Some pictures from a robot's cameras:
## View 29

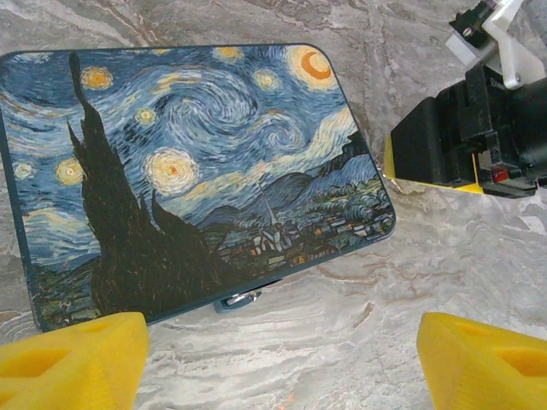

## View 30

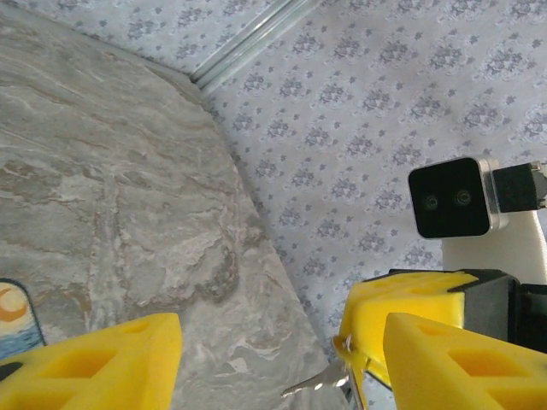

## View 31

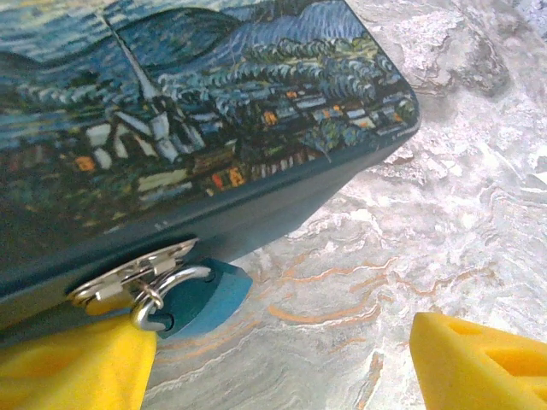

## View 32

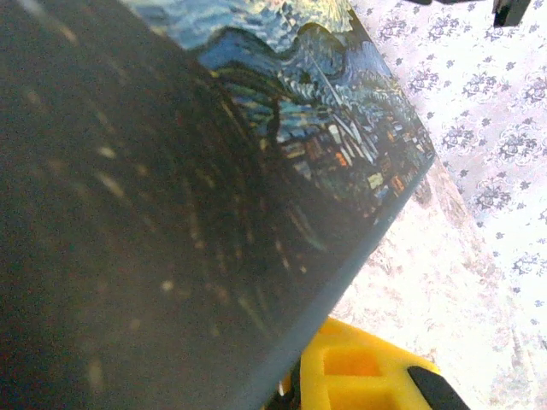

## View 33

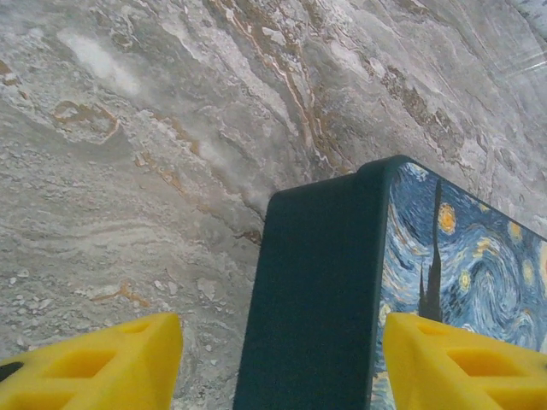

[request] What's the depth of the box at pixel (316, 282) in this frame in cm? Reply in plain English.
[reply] The depth is 13 centimetres.
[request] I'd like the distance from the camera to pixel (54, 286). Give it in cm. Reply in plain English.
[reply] It's about 12 centimetres away.
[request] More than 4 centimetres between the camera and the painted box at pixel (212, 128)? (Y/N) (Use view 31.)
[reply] Y
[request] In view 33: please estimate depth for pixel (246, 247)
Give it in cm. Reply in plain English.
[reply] Looks like 17 centimetres.
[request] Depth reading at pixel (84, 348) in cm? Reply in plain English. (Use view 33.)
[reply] It's roughly 7 centimetres from the lens.
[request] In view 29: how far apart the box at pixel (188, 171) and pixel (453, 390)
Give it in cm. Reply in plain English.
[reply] Estimated: 13 centimetres.
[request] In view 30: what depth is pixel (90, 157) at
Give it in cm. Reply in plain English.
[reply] It's 39 centimetres away.
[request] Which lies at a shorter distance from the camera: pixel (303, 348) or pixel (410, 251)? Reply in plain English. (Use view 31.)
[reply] Going with pixel (303, 348).
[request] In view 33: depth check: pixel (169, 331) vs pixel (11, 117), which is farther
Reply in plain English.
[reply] That's pixel (11, 117).
